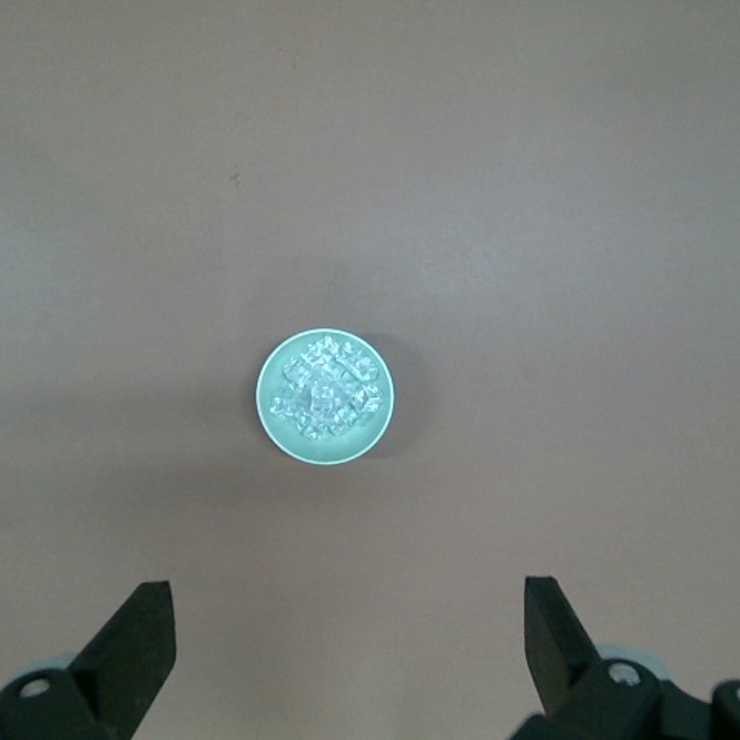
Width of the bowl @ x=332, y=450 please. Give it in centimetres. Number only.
13.6

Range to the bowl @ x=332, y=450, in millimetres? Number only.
608

